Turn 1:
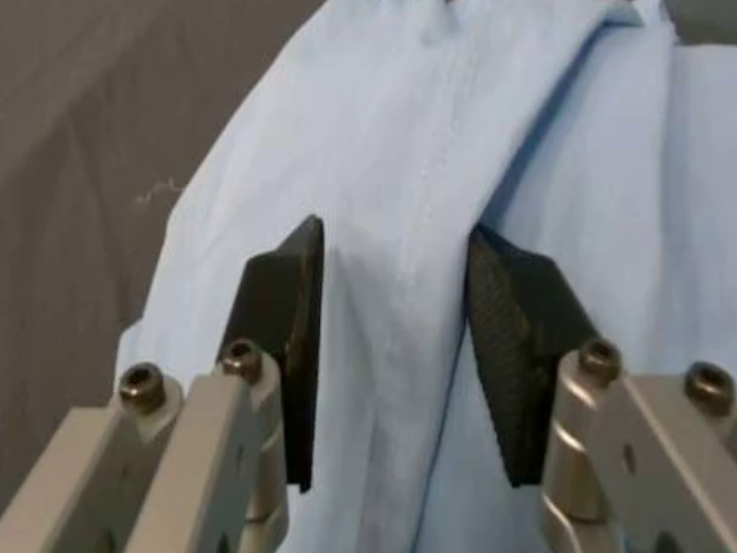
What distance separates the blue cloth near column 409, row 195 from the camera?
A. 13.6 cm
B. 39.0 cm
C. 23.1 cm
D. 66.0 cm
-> A. 13.6 cm
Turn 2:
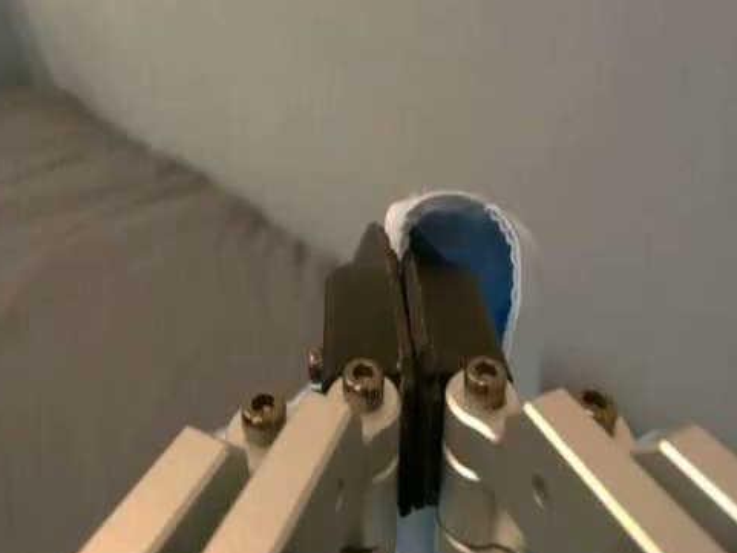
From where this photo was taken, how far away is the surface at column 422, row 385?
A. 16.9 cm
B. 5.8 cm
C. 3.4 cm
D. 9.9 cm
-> D. 9.9 cm
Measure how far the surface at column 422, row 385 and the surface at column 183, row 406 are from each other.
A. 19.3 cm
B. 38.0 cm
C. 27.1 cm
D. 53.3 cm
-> B. 38.0 cm
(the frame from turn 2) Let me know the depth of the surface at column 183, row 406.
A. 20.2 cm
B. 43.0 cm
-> B. 43.0 cm
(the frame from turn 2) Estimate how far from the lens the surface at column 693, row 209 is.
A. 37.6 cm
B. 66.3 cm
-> A. 37.6 cm
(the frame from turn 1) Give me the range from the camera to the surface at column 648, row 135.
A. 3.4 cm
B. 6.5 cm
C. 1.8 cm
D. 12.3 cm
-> D. 12.3 cm
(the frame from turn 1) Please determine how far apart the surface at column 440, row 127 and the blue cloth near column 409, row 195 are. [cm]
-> 1.8 cm
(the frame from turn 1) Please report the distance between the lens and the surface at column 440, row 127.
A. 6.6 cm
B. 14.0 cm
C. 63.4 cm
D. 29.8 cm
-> B. 14.0 cm
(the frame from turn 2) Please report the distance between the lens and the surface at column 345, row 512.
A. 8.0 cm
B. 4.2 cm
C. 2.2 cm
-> A. 8.0 cm
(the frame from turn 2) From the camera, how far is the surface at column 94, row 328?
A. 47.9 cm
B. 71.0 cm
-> A. 47.9 cm
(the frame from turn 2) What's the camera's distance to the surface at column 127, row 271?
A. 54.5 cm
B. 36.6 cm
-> A. 54.5 cm
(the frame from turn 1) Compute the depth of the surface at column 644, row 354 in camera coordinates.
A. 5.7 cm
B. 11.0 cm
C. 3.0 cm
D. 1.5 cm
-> B. 11.0 cm
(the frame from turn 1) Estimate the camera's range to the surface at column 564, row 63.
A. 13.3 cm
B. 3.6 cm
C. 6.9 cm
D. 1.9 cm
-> A. 13.3 cm
